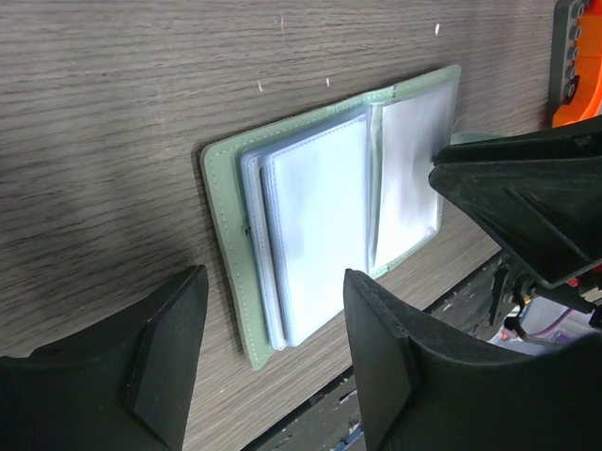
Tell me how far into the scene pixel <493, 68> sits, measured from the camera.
Roughly 10.2 in.

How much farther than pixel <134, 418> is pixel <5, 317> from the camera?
Roughly 1.4 in.

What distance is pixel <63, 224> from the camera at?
Roughly 4.4 in.

